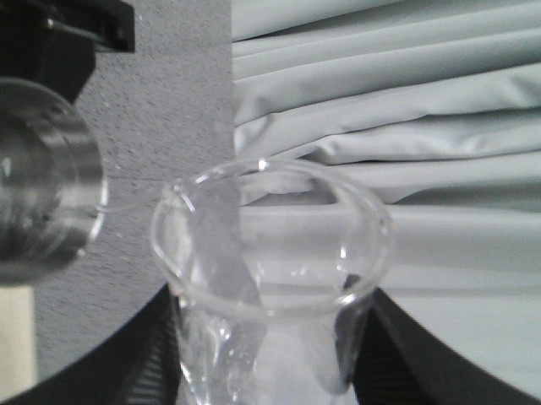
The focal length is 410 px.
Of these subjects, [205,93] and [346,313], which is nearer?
[346,313]

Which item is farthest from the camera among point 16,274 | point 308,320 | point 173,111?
point 173,111

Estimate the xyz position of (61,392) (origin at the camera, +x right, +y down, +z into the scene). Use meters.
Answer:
(-0.032, 0.030, 0.063)

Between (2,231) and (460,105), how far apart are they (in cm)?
45.2

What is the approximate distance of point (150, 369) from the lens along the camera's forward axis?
0.076 meters

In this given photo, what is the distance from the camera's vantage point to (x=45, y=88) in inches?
4.27

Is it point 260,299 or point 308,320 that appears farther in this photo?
point 260,299

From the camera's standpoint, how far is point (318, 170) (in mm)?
274

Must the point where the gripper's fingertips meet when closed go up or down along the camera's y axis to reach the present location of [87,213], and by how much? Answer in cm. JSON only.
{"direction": "up", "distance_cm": 2.7}

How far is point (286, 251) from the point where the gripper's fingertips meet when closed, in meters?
0.016

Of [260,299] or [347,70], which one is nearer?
[260,299]

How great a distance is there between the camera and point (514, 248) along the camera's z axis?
44.7 cm

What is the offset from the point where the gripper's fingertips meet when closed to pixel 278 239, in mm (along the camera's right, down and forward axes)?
(1, -17, 13)

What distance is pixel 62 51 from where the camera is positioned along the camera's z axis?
0.112 m

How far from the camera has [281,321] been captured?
0.068m

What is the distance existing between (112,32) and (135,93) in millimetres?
261

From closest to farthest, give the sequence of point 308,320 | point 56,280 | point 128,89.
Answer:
1. point 308,320
2. point 56,280
3. point 128,89

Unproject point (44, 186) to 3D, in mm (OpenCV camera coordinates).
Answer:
(-64, -2, 117)

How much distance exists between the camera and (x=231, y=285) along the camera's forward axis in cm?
10.7

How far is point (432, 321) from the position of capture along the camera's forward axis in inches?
20.08

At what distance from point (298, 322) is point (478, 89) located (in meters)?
0.452

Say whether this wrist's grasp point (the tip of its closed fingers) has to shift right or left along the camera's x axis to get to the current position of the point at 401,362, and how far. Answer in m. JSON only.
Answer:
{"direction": "right", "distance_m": 0.022}

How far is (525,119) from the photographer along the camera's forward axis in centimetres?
44.7

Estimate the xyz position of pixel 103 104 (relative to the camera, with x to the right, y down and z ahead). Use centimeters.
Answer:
(-13.9, -7.3, 34.0)

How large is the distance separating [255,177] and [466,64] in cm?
39.4

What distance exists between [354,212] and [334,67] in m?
0.354

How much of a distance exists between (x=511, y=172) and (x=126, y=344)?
45.1 centimetres
